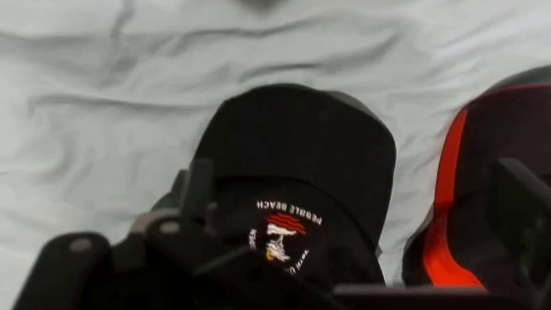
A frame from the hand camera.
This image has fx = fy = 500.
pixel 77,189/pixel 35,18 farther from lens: Pixel 77,189.
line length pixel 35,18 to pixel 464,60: 33.6 centimetres.
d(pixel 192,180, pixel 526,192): 9.2 centimetres.
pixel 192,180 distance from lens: 14.1 centimetres.
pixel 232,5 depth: 37.5 centimetres.
